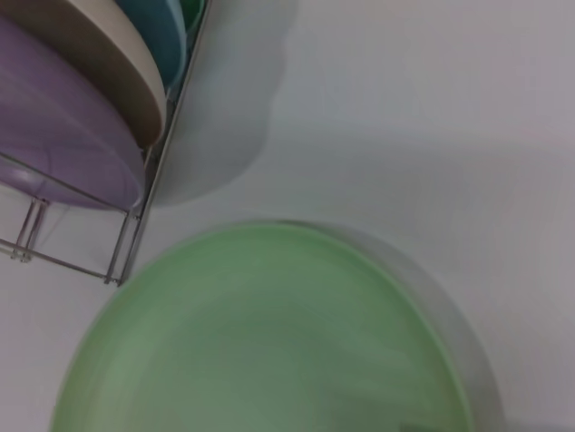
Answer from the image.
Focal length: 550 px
Operator: Depth order question: does the point at (x=210, y=267) come after the point at (x=426, y=353) going away from the camera? Answer in JSON.
Robot: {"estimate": true}
Operator: Tell me the distance from the viewpoint to the point at (x=305, y=410). I need it in centimetres. Answer in JSON.
Robot: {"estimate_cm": 23.4}
Operator: How much extra distance from the camera does the point at (x=158, y=214) have compared with the point at (x=179, y=386), in centimetres? Answer in JSON.
Robot: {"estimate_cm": 4.4}
